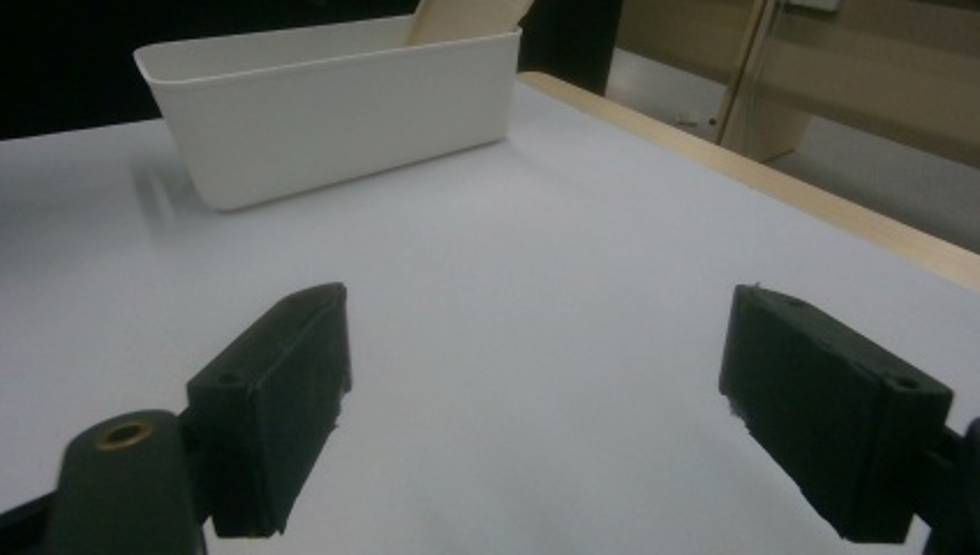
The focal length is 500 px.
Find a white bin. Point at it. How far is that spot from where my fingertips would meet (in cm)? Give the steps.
Where the fingertips would meet: at (528, 306), depth: about 11.2 cm
White bin: at (301, 109), depth: about 34.0 cm
Forward = object depth - fingertip depth = 34.0 - 11.2 = 22.8 cm
Right of the fingertips: about -13.6 cm
Down from the fingertips: about -12.0 cm
Straight-line distance = sqrt(forward^2 + right^2 + down^2) = sqrt(22.8^2 + (-13.6)^2 + (-12.0)^2) = 29.1 cm
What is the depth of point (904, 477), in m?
0.068
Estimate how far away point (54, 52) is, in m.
0.494
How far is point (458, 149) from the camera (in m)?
0.434
